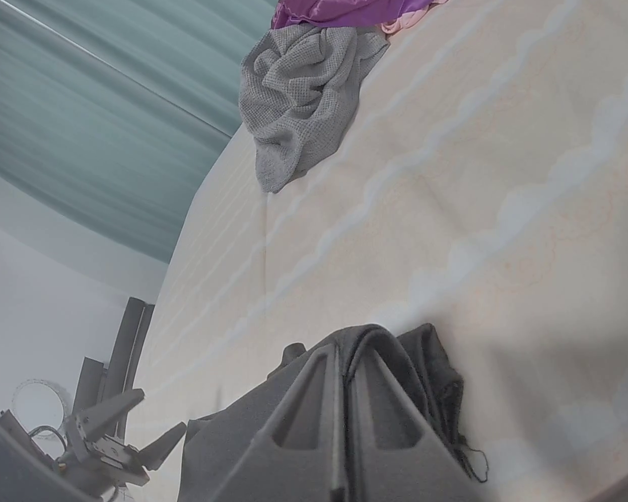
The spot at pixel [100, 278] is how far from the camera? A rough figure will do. roughly 1992 millimeters
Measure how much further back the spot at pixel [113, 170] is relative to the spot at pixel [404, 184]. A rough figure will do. roughly 1474 millimeters
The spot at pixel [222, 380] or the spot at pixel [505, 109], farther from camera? the spot at pixel [222, 380]
